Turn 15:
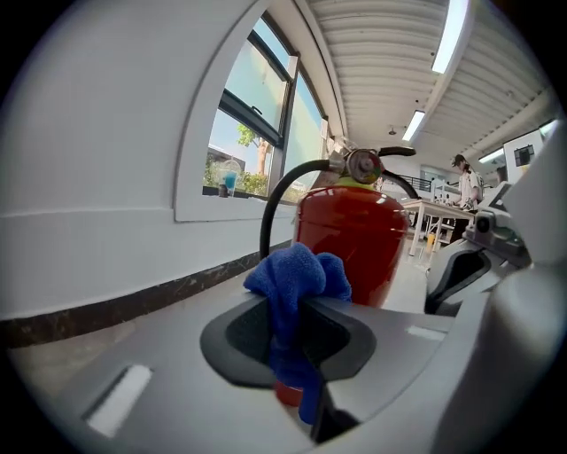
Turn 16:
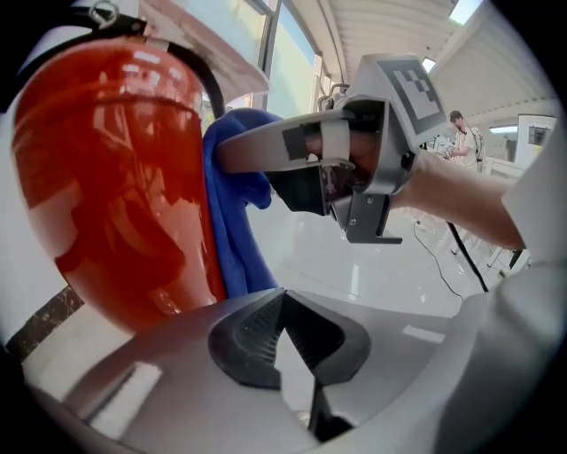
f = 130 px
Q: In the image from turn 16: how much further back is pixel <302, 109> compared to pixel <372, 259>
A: Approximately 122.6 cm
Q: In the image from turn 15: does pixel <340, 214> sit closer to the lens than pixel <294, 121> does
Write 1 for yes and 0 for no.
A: 1
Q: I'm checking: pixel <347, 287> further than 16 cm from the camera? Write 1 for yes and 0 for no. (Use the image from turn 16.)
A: 1
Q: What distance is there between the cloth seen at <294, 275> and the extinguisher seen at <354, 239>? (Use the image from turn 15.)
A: Approximately 6.6 cm
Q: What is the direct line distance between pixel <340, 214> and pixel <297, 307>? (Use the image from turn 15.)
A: Approximately 7.6 cm
